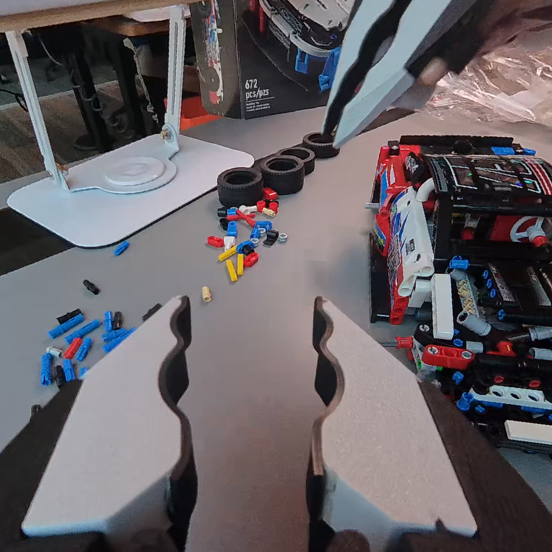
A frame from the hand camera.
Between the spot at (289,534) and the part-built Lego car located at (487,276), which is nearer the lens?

The spot at (289,534).

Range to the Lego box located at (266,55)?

21.0in.

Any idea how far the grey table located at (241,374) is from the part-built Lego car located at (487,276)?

5.6in.

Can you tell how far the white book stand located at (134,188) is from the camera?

15.4in.

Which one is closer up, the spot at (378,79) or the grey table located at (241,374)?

The grey table located at (241,374).

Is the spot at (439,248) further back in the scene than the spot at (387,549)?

Yes.

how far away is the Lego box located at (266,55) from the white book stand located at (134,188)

10.5in.

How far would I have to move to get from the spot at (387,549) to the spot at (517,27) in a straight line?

13.4in.

